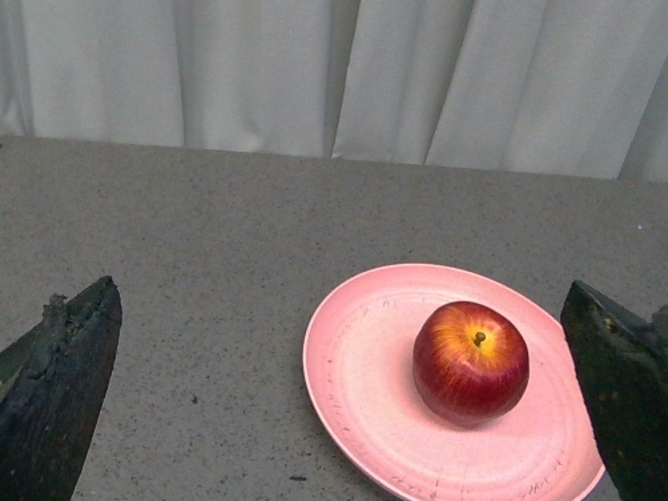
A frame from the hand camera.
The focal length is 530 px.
Q1. which way must the plate @ (532,461) travel sideways to end up centred in the photo?
A1. left

Q2. Is the apple located at a straight-line distance greater than 37 cm from the gripper's fingertips? Yes or no?
A2. no

Q3. Looking from the apple in the image, is the plate @ (532,461) up or down?
A3. down

